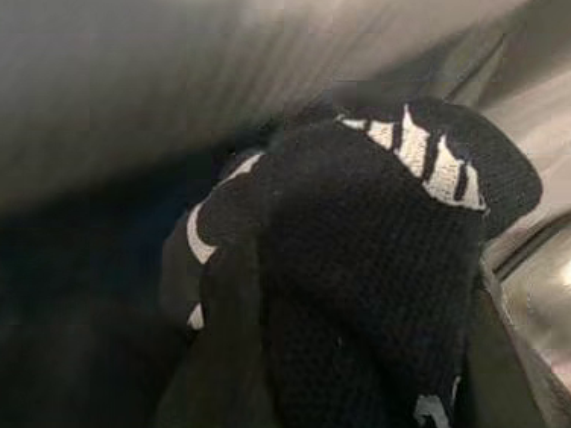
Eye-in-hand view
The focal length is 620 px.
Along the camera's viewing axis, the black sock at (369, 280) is 6.6cm out.
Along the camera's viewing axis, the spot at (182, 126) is 20.8cm out.
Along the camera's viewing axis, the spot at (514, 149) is 8.8cm out.
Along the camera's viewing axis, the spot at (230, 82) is 19.5cm out.
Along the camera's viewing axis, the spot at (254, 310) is 6.9cm out.
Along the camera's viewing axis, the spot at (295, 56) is 20.3cm out.
